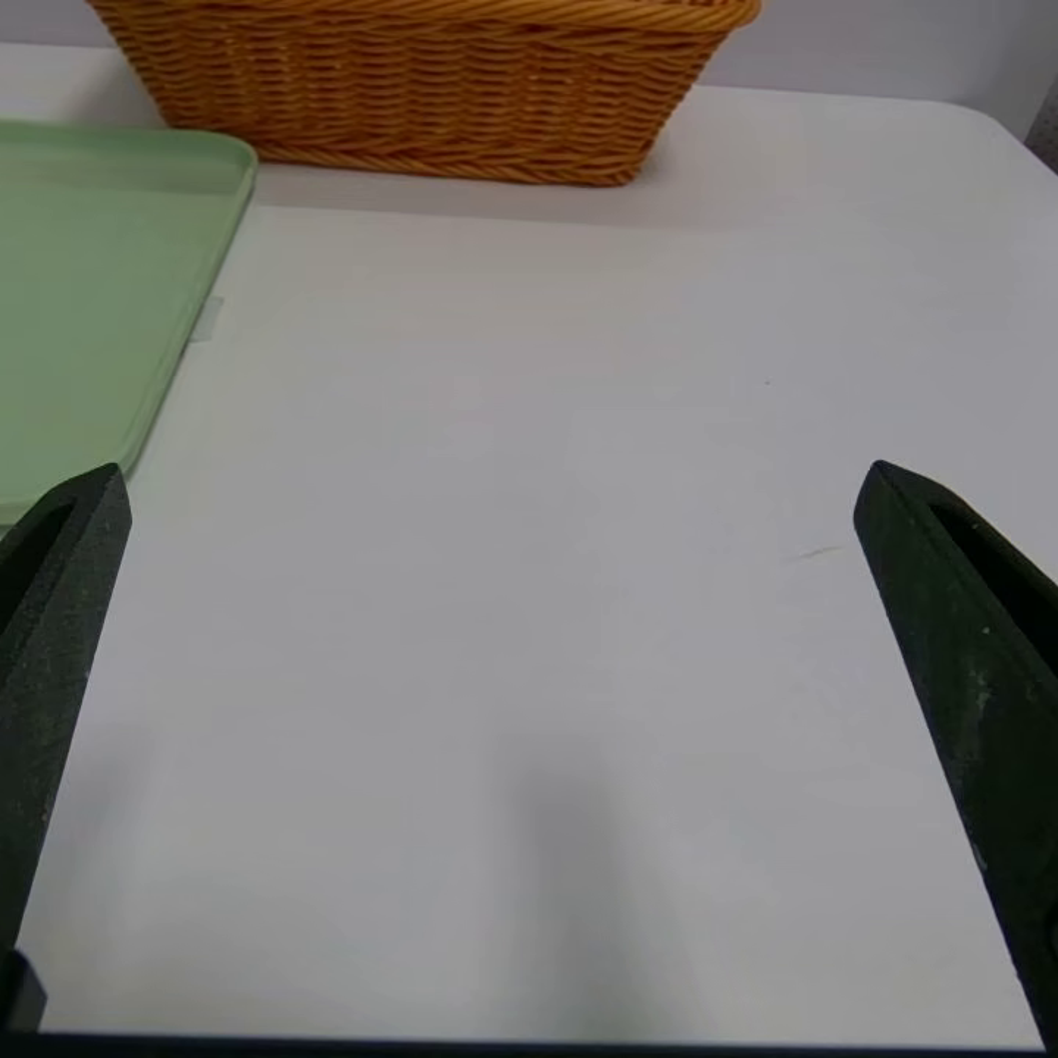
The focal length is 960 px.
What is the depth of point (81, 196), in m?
0.415
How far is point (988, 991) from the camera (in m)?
0.181
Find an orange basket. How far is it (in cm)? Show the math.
Location: (494, 90)
Edge pixels: (149, 92), (685, 92)
Size in the image = 685 - 149 = 536 px
True size ≈ 23.8 cm
Distance = focal length · true size / size in the image = 960 · 23.8 / 536 = 42.6 cm
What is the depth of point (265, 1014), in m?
0.174
